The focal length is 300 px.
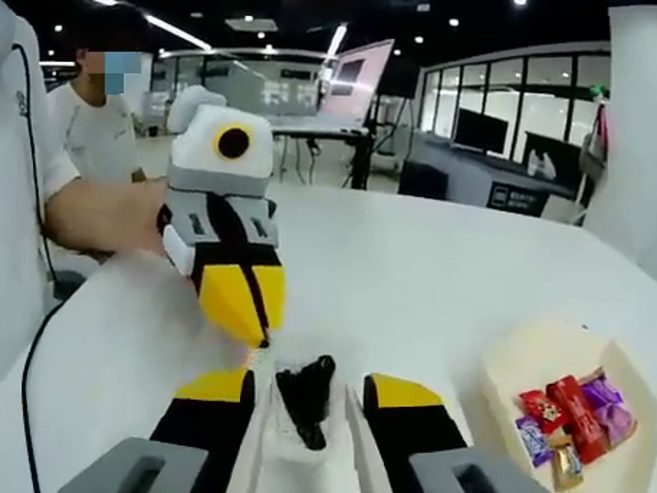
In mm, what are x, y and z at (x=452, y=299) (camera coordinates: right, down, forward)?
(140, 60, 321)

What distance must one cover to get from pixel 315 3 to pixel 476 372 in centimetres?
95.5

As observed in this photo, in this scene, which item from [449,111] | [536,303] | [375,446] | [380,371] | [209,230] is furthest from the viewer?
[449,111]

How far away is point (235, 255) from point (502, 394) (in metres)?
0.20

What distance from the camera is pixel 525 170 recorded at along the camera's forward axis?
6.930 feet

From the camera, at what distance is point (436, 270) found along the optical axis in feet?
1.25

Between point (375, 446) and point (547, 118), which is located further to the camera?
point (547, 118)

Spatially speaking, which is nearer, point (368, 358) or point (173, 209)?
point (173, 209)

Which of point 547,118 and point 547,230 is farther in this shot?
point 547,118

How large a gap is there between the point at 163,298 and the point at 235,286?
0.15m

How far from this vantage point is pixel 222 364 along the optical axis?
20.1cm

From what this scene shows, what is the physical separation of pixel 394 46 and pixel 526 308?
0.63m

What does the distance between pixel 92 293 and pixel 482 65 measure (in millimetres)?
5868

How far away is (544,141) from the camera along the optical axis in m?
2.74

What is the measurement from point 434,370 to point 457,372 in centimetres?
2.1

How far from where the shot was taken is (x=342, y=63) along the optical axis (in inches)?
33.32

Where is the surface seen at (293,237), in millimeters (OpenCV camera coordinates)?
(-46, -12, 411)

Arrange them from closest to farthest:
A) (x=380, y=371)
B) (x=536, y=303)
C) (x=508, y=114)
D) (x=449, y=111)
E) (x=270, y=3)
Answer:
(x=380, y=371) < (x=536, y=303) < (x=270, y=3) < (x=508, y=114) < (x=449, y=111)

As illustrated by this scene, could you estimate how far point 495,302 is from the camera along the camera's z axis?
1.066 ft

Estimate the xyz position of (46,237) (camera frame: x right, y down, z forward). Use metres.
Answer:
(-0.385, -0.008, 0.284)

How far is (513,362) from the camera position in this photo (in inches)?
8.67

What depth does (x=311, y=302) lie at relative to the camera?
288mm

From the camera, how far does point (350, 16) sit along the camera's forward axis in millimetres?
613
